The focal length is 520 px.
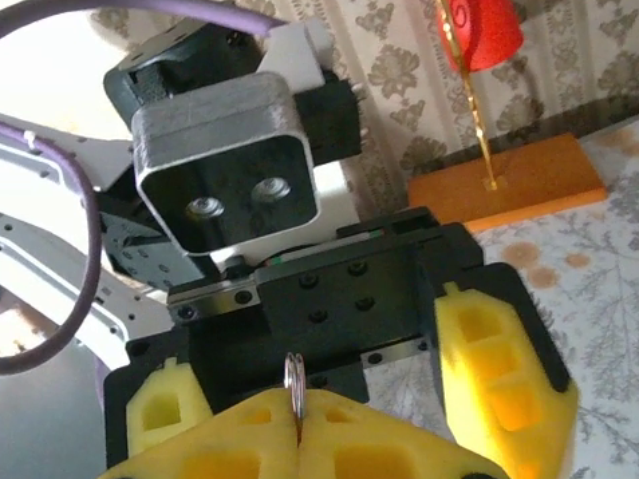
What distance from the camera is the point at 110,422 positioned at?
0.14 m

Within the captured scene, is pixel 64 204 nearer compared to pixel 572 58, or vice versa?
pixel 64 204

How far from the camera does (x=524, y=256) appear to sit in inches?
22.39

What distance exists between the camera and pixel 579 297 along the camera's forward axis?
0.51 meters

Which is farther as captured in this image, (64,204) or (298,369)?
(64,204)

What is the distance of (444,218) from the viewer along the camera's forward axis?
63.6cm

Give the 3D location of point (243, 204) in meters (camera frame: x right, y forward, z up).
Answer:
(-0.020, 0.136, 0.009)

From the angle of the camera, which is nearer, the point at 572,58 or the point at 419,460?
the point at 419,460

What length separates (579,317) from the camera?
49.0 centimetres

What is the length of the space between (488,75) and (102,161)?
0.55 meters

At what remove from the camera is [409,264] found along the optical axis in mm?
170

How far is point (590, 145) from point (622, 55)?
0.478ft

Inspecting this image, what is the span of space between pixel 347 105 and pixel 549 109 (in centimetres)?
68.4

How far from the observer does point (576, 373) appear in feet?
1.48

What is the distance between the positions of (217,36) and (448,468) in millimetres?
171

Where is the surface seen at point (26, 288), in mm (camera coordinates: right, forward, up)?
(-235, 407, -39)

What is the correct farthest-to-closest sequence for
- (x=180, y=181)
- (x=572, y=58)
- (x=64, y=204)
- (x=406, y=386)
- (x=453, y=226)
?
(x=572, y=58)
(x=406, y=386)
(x=64, y=204)
(x=453, y=226)
(x=180, y=181)

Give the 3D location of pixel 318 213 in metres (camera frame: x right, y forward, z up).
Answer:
(-0.001, 0.149, 0.008)

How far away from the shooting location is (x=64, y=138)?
1.024 feet

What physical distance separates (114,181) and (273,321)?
0.544ft

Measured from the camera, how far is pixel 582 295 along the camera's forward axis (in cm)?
50.7

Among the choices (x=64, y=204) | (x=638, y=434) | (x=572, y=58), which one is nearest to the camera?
(x=64, y=204)
